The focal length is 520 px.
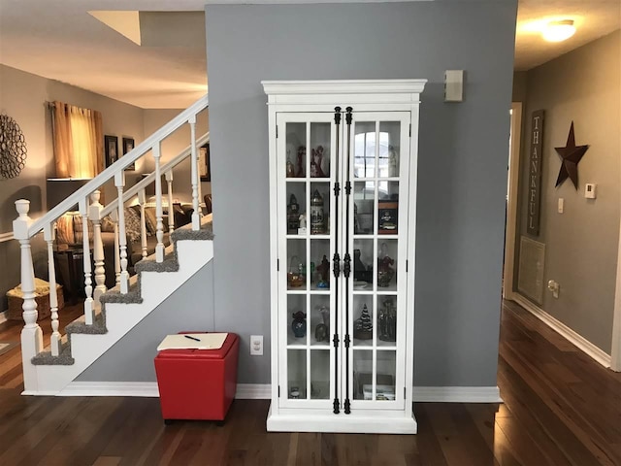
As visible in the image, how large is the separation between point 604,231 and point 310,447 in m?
2.56

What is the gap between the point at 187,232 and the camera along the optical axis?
3.06 m

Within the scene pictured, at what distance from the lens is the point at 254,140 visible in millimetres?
2967

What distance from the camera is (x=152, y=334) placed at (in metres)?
3.14

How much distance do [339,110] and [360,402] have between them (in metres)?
1.52

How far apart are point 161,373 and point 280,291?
0.77 meters

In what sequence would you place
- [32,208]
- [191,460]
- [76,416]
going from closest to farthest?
[191,460] < [76,416] < [32,208]

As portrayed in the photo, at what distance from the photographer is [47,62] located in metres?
4.57

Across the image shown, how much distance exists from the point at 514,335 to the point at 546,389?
3.33 feet

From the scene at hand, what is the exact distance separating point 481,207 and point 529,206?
2.21 meters

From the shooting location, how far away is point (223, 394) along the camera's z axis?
2785 millimetres

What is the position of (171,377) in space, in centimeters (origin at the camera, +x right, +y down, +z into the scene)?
(-74, 76, 276)

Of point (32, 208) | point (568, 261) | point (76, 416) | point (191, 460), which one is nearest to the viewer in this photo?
point (191, 460)

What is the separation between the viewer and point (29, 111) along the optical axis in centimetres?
508

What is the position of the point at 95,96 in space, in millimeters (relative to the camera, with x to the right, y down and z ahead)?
(-2718, -1724, 6578)

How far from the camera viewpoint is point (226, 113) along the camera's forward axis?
2.96 meters

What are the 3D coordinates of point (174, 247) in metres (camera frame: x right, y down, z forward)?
(-0.81, 0.08, 3.09)

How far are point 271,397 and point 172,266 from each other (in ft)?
3.13

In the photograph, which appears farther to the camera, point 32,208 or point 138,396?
point 32,208

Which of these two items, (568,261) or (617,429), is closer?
(617,429)

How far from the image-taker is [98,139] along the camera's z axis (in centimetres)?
642

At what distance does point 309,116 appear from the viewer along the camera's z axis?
8.54ft

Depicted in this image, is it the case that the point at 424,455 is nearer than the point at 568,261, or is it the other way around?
the point at 424,455
